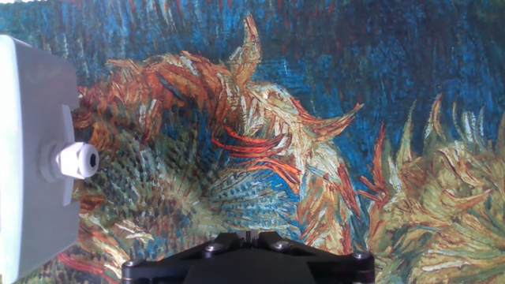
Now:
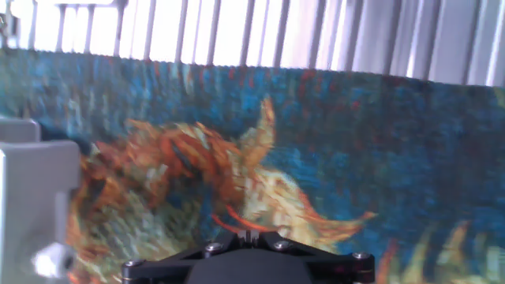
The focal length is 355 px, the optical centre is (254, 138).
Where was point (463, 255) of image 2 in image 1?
[443, 125]
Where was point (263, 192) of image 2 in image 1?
[258, 106]
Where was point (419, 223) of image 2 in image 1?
[403, 105]
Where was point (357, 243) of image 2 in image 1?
[351, 134]
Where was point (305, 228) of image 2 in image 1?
[303, 131]
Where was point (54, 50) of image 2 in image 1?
[12, 1]
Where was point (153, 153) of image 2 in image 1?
[140, 89]
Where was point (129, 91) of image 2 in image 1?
[105, 30]
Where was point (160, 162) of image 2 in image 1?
[149, 96]
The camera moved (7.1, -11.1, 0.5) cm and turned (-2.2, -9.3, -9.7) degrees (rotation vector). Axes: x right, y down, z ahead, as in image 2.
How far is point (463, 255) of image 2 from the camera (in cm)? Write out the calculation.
Same point in image 1: (443, 125)
Lens distortion: small
With the camera's turn undone = (443, 125) rotated by (2.2, 9.3, 9.7) degrees = (525, 150)
Disparity in y = 150 - 255 = -105 px
Pixels from centre = 150 - 138 = 12 px
Depth = (focal length * move down - pixels from centre * move ahead) / disparity = (355 * (-11.1) - 12 * 0.5) / (-105) = (-3940.5 - 6) / (-105) = -3946.5 / (-105) = 37.6 cm
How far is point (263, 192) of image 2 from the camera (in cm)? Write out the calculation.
Same point in image 1: (258, 106)
Lens distortion: small
With the camera's turn undone = (258, 106) rotated by (2.2, 9.3, 9.7) degrees = (323, 98)
Disparity in y = 98 - 192 = -94 px
Pixels from centre = 98 - 138 = -40 px
Depth = (focal length * move down - pixels from centre * move ahead) / disparity = (355 * (-11.1) - (-40) * 0.5) / (-94) = (-3940.5 - (-20)) / (-94) = -3920.5 / (-94) = 41.7 cm
